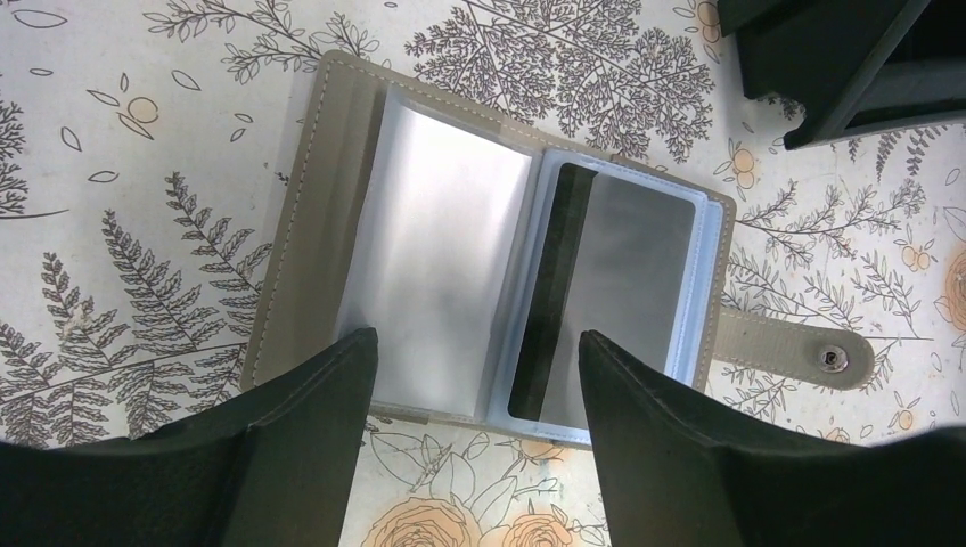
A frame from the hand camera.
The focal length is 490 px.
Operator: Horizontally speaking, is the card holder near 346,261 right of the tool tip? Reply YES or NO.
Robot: NO
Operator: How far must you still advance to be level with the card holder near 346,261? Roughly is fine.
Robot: 2 cm ahead.
